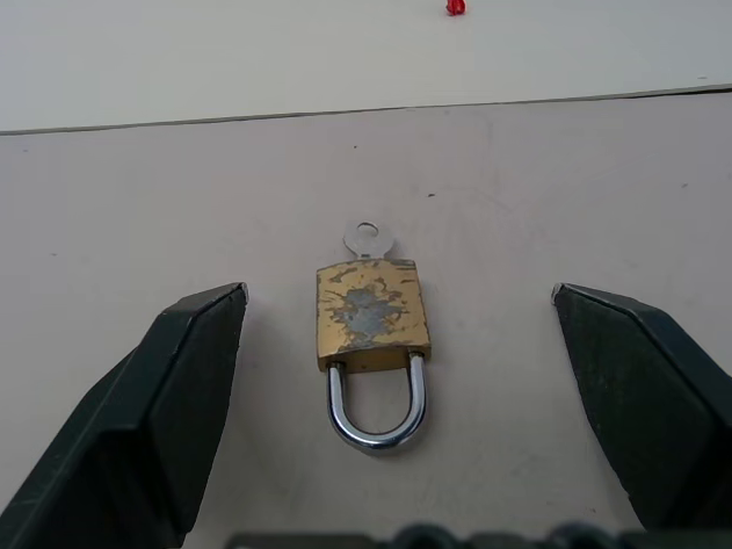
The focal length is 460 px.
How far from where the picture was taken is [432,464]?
0.297 ft

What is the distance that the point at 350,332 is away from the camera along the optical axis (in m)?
0.098

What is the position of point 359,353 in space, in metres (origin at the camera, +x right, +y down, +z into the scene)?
(-0.001, 0.017, 0.096)

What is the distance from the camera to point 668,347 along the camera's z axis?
0.068 metres

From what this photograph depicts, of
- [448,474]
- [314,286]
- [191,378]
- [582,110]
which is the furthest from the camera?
[582,110]

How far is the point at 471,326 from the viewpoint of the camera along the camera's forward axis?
10.9cm

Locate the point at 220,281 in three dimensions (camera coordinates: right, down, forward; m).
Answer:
(-0.038, 0.002, 0.120)

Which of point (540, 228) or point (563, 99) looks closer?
point (540, 228)

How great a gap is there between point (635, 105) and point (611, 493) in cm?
13.2

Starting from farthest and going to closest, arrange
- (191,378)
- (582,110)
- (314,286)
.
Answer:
1. (582,110)
2. (314,286)
3. (191,378)

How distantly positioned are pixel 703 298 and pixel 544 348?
0.043 m

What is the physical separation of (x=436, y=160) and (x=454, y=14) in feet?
0.358

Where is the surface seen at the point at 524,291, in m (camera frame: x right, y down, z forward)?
(0.040, 0.004, 0.114)

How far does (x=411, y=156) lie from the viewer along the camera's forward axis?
144 mm

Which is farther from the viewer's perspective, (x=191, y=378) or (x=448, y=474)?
(x=448, y=474)

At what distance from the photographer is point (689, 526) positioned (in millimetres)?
64

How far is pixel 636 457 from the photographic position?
0.236 ft

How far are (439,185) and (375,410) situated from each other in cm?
7.0

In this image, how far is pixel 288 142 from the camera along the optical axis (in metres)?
0.153

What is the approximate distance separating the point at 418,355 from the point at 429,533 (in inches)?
1.63

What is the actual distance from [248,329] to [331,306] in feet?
0.075

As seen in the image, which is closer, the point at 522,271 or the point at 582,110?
the point at 522,271

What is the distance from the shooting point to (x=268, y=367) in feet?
0.342
